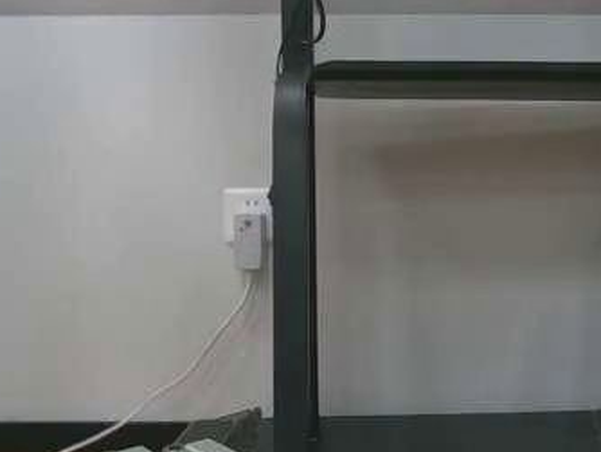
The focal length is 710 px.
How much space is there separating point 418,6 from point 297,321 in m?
0.53

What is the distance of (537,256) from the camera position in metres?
1.07

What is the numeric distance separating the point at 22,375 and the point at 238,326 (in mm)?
357

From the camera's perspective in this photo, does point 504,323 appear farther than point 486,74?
Yes

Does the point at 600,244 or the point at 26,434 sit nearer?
the point at 600,244

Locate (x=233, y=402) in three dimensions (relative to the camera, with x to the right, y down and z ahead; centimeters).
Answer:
(-10.6, 28.4, 114.6)

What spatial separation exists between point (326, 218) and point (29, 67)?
494mm

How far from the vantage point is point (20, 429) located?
1.18 meters

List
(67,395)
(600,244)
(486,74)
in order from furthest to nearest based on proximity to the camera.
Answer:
1. (67,395)
2. (600,244)
3. (486,74)

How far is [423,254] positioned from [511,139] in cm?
22.2

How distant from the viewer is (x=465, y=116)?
3.459 feet

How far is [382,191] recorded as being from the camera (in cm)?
108.2

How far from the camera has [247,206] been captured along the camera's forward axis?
1100 millimetres

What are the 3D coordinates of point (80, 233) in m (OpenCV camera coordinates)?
(-0.335, 0.013, 1.143)

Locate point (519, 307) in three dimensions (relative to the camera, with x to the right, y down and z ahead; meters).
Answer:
(0.345, 0.128, 1.078)

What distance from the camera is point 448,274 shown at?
108.5 centimetres

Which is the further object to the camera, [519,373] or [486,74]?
[519,373]

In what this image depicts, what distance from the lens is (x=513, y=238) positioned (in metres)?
1.07

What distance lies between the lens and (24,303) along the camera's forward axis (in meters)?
1.17

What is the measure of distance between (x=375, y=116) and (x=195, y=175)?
288 millimetres

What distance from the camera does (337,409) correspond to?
1.13 meters

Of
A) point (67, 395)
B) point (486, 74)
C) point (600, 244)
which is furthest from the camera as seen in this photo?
point (67, 395)

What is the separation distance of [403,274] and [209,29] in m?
0.47
